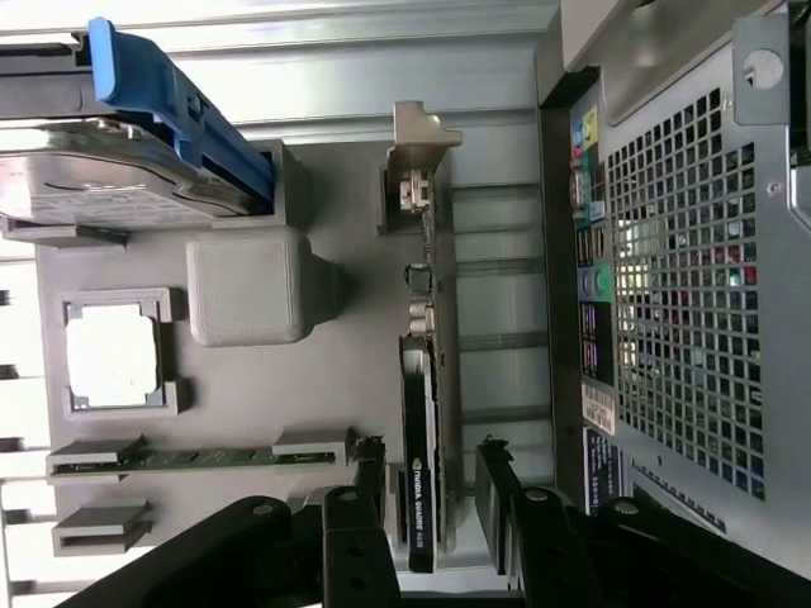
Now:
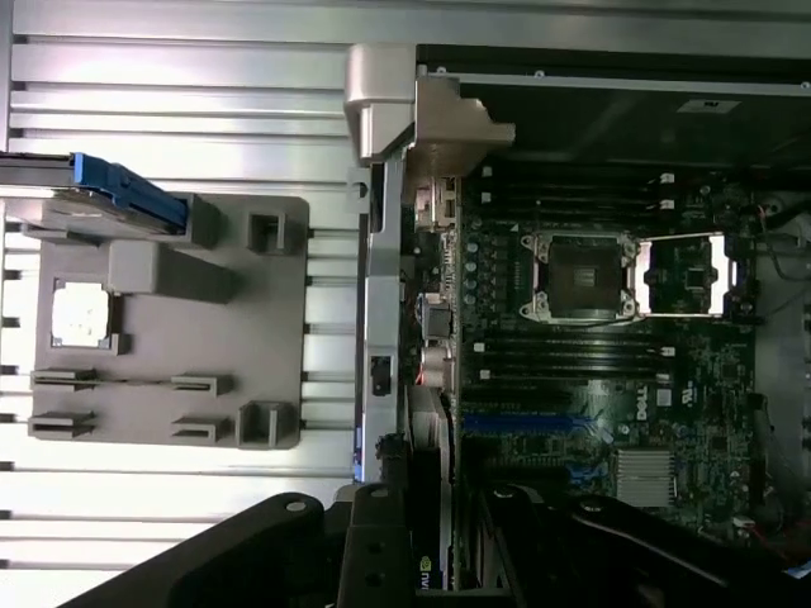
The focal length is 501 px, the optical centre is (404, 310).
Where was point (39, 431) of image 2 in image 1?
[72, 546]
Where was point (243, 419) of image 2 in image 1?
[399, 506]
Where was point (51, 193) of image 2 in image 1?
[44, 136]
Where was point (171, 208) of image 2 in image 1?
[254, 167]
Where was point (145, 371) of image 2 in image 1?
[222, 435]
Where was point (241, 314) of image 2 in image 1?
[361, 333]
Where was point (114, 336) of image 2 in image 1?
[169, 385]
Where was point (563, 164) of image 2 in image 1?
out of view
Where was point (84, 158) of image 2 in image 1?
[113, 38]
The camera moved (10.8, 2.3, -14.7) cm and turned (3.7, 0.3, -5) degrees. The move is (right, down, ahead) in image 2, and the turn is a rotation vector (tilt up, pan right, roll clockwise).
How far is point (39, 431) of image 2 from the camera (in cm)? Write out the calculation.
Same point in image 1: (72, 546)
Lens distortion: small
With the camera's turn undone = (72, 546) rotated by (-3.7, -0.3, 5) degrees = (36, 556)
Parallax in y = 556 − 431 = 125 px
Pixels from centre = 556 − 310 = 246 px
Depth = (focal length × move down − pixels from centre × move ahead) ÷ parallax = (501 × 2.3 − 246 × (-14.7)) ÷ 125 = (1152.3 − (-3616.2)) ÷ 125 = 4768.5 ÷ 125 = 38.1 cm
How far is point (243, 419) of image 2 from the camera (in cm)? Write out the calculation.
Same point in image 1: (399, 506)
Lens distortion: small
With the camera's turn undone = (399, 506) rotated by (-3.7, -0.3, 5) degrees = (377, 543)
Parallax in x = 377 − 243 = 134 px
Pixels from centre = 377 − 404 = -27 px
Depth = (focal length × move right − pixels from centre × move ahead) ÷ parallax = (501 × 10.8 − (-27) × (-14.7)) ÷ 134 = (5410.8 − 396.9) ÷ 134 = 5013.9 ÷ 134 = 37.4 cm
